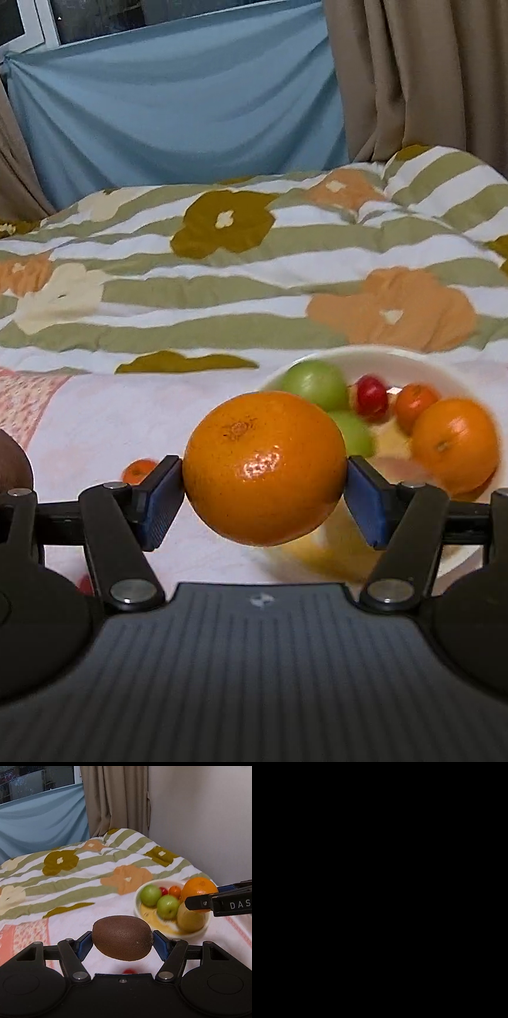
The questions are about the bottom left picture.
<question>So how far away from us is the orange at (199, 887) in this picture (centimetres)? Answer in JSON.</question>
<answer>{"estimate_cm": 18.0}</answer>
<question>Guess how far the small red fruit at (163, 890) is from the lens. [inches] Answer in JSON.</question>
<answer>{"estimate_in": 14.9}</answer>
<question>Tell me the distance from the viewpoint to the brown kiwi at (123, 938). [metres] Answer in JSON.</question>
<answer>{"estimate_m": 0.125}</answer>
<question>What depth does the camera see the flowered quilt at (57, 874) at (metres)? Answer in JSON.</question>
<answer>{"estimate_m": 0.791}</answer>
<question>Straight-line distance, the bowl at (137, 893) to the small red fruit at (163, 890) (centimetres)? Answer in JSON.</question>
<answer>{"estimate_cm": 7.3}</answer>
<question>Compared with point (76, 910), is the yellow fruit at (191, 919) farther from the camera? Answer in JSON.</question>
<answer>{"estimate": false}</answer>
